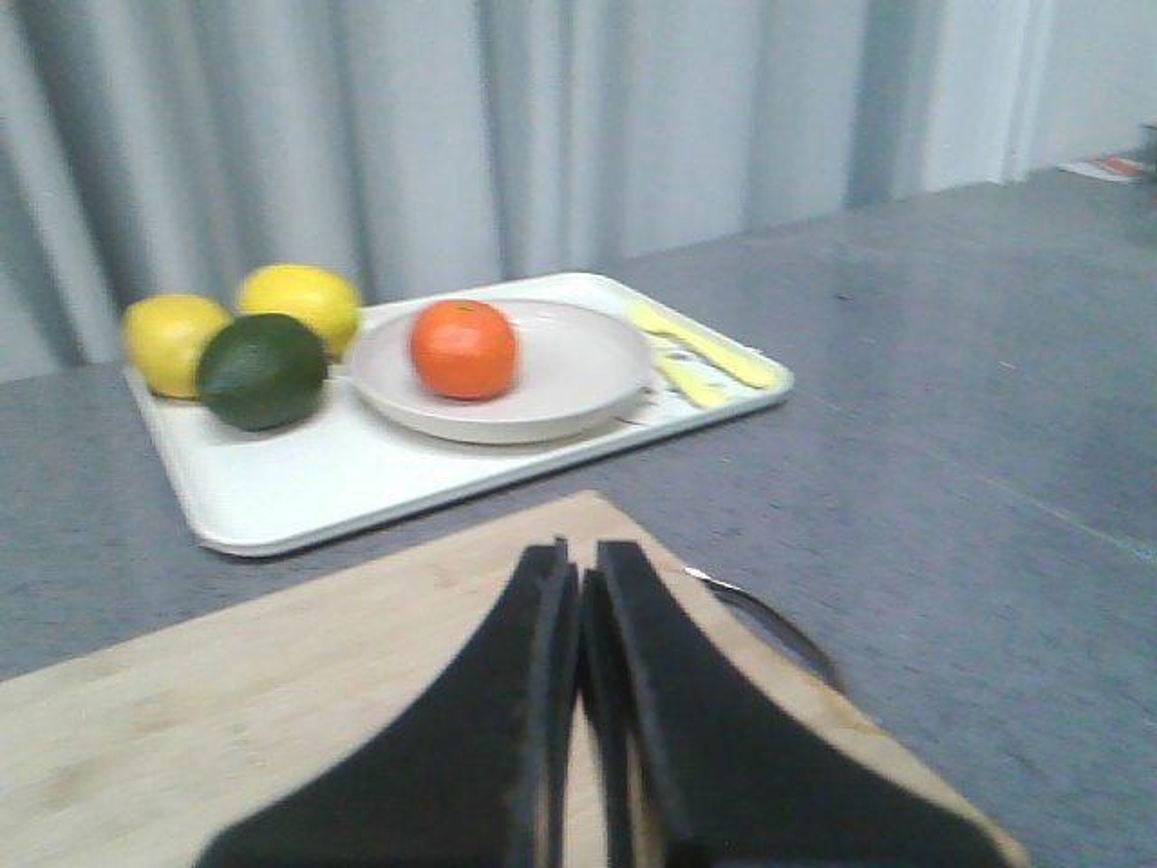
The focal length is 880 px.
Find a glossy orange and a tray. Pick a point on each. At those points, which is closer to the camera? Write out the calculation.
Glossy orange: pixel (463, 342), depth ≈ 53.2 cm
Tray: pixel (259, 496), depth ≈ 46.7 cm
Comparison: 46.7 < 53.2
Closer to the camera: tray
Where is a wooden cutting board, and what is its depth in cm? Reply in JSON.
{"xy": [141, 742], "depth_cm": 30.6}
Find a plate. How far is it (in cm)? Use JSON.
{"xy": [584, 362], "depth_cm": 62.8}
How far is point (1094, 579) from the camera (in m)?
0.42
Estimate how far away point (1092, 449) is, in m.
0.53
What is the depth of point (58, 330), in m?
0.61
